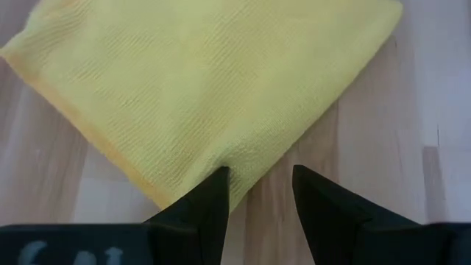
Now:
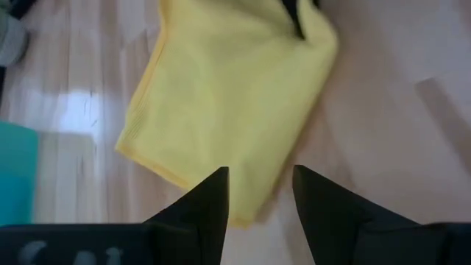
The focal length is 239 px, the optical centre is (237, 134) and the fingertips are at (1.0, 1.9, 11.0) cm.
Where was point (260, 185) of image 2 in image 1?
[251, 175]
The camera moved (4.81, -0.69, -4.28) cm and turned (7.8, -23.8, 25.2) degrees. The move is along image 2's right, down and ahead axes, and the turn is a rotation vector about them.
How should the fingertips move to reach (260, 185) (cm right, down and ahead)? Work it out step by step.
In image 1: (251, 175)
Lens distortion: small
Without the rotation = (251, 175) rotated by (-7.8, 23.8, -25.2) degrees = (387, 181)
Disparity in x = 387 - 260 = 127 px
Pixels from centre = 387 - 237 = 150 px
Depth = (focal length * move right - pixels from centre * move ahead) / disparity = (239 * 4.81 - 150 * (-4.28)) / 127 = (1149.59 - (-642)) / 127 = 1791.59 / 127 = 14.1 cm
Right of the camera = (x - centre x) * depth / focal length = (260 - 237) * 14.1 / 239 = 1.4 cm
Down from the camera = (y - centre y) * depth / focal length = (185 - 134) * 14.1 / 239 = 3.0 cm
Offset = (right, down, depth) - fingertips = (1.4, 3.0, 14.1) - (1.0, 1.9, 11.0) = (0.4, 1.1, 3.1) cm
If I closed now, would that point be between the fingertips? no
